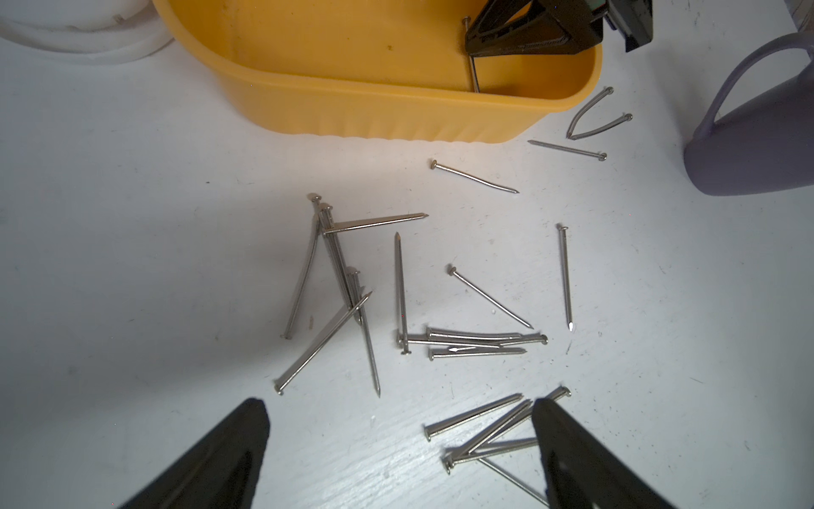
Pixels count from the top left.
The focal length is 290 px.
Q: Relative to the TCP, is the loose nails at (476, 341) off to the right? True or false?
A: true
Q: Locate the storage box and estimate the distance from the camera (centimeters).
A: (397, 115), 16.6 cm
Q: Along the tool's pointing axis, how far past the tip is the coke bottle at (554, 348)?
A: not in this picture
